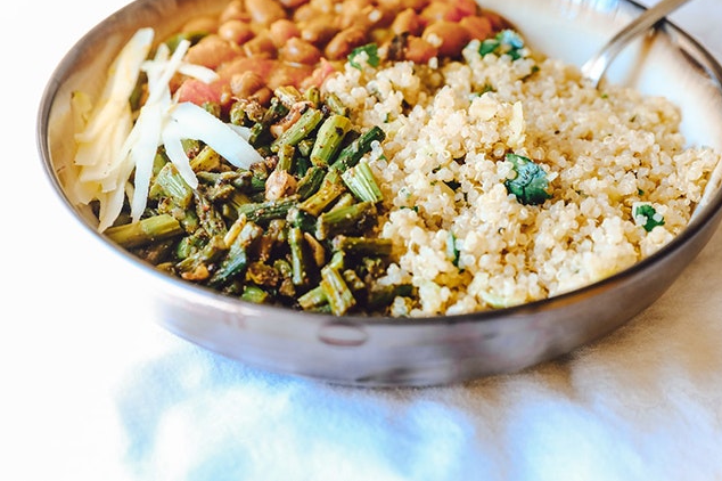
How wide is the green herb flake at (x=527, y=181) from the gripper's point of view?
0.5 inches
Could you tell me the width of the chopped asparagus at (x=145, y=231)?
0.3 inches
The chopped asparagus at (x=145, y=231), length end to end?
0.8 inches
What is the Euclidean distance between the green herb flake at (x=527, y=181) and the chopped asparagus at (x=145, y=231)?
4.3 inches
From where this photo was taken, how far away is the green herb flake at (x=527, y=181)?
13.8 inches
